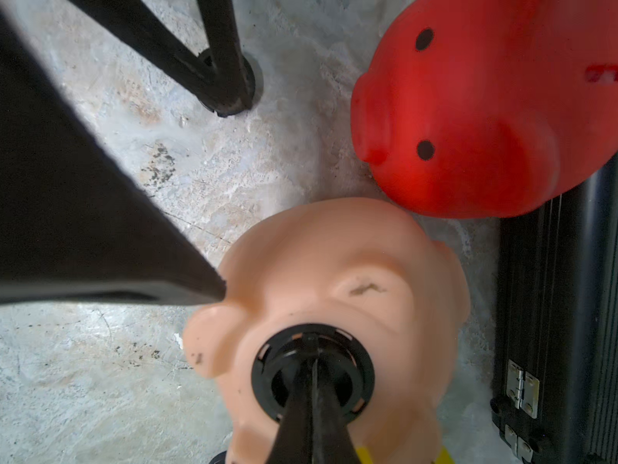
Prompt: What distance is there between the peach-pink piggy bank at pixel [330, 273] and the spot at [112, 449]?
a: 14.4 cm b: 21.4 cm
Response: b

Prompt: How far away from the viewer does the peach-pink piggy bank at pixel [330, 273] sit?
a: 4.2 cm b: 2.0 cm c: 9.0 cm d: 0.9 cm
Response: c

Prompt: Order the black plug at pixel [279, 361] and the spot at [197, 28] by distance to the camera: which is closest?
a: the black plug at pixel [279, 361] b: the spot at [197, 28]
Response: a

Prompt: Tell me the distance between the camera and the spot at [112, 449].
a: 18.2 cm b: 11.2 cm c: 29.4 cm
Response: a

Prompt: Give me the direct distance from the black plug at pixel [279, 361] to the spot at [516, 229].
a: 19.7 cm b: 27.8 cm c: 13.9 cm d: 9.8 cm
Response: a

